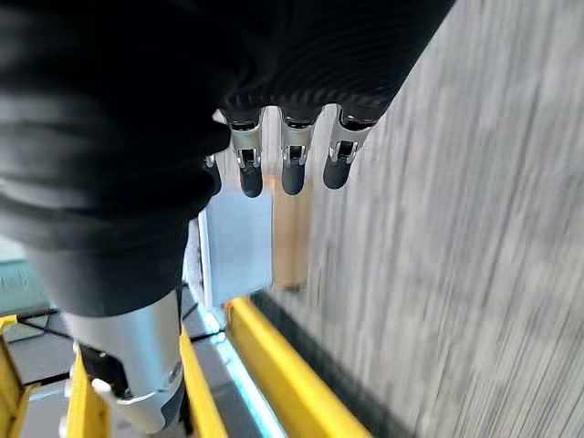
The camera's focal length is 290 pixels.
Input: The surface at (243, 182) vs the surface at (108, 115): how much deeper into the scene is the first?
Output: By about 140 millimetres.
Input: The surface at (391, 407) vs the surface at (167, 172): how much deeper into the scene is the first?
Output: By about 586 millimetres.
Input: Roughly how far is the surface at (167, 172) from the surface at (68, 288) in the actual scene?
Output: The distance is about 36 millimetres.
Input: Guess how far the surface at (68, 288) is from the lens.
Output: Roughly 66 millimetres.
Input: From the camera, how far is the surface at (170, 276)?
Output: The camera is 79 millimetres from the surface at (170, 276).
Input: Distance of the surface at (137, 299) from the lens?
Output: Somewhere near 74 millimetres.
